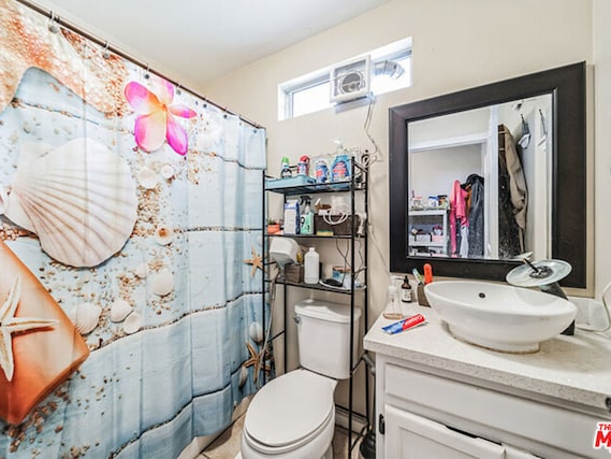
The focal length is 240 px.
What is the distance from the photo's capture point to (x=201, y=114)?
1350mm

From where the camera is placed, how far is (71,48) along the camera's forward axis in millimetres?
885

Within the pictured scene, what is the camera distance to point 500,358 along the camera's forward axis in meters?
0.75

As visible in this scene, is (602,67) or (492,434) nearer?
(492,434)

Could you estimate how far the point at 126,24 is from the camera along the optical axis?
4.92ft

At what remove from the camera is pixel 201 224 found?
4.36 ft

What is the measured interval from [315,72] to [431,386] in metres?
1.79

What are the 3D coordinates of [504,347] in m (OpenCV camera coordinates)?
(0.63, 0.38, 0.79)

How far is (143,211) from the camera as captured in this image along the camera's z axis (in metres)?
1.09

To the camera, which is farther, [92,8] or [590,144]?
[92,8]

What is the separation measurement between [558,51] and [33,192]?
210 centimetres

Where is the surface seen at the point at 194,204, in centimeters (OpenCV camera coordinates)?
(-60, -13, 130)

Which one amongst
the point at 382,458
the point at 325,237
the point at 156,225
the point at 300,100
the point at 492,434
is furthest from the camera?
the point at 300,100

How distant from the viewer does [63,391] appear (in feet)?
2.84

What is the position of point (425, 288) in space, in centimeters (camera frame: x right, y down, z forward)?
(48, 24, 97)

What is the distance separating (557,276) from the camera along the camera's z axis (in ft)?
2.84

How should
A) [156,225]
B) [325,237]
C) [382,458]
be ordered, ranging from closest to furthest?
[382,458] → [156,225] → [325,237]

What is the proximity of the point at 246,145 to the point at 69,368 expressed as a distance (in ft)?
4.58

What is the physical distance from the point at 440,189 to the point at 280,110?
120 centimetres

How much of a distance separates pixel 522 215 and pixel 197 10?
2.03 meters

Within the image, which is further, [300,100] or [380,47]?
[300,100]

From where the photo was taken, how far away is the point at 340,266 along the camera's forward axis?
1.50 metres

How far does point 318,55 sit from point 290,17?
258 mm
